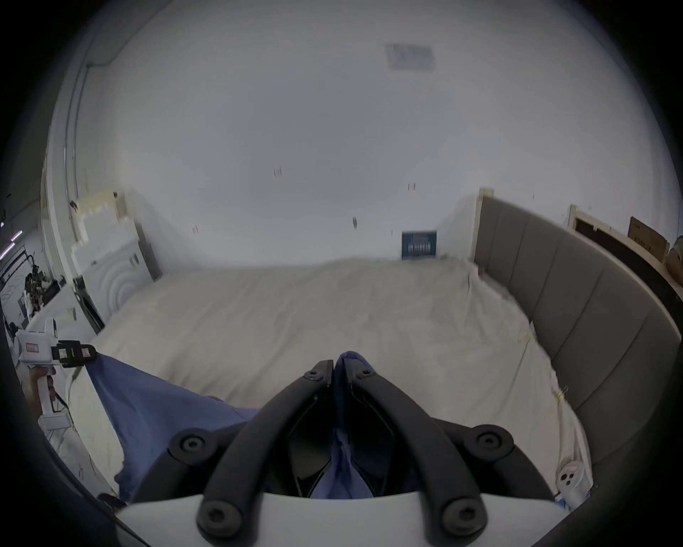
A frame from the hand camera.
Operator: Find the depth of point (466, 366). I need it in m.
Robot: 0.379 meters
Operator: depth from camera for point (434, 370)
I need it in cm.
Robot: 39.5 centimeters
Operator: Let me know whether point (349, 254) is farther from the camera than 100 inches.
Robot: No
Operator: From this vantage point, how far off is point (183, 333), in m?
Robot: 0.577 meters
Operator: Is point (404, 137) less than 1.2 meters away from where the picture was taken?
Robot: Yes
